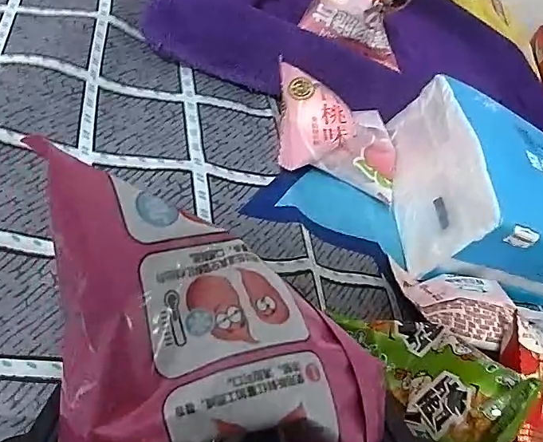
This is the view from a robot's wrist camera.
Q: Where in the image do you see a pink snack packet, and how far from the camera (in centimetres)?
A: column 195, row 325, 8.2cm
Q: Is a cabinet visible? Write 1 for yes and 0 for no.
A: 0
